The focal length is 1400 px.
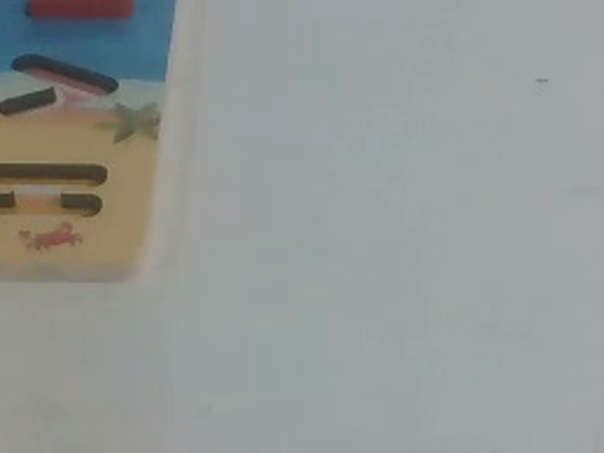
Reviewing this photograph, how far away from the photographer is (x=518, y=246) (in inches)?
14.04

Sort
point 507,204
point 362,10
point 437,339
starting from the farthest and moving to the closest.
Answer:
point 362,10
point 507,204
point 437,339

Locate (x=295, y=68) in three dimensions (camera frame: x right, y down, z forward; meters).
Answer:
(-0.002, -0.046, 0.422)

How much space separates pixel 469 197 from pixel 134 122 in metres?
0.10

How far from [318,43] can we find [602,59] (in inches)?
3.27

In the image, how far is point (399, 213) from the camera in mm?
367

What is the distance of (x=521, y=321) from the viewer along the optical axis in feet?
1.10

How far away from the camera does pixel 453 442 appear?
304 millimetres

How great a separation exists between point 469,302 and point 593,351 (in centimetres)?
3.1

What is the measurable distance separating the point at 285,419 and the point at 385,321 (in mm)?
40

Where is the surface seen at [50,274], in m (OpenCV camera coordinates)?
(-0.062, 0.012, 0.345)

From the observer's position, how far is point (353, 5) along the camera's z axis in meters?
0.45

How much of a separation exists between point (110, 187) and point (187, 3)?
4.03 inches

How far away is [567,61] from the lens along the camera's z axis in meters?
0.42

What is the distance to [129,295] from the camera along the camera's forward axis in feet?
1.12

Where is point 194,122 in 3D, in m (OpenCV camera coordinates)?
(-0.030, -0.029, 0.400)

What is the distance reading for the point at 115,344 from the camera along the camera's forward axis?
0.33m

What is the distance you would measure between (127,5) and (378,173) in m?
0.11

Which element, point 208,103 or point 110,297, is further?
point 208,103

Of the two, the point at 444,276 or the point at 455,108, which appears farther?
the point at 455,108

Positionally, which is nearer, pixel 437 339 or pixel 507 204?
pixel 437 339

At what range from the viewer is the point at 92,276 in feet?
1.13

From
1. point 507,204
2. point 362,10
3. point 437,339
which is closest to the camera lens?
point 437,339
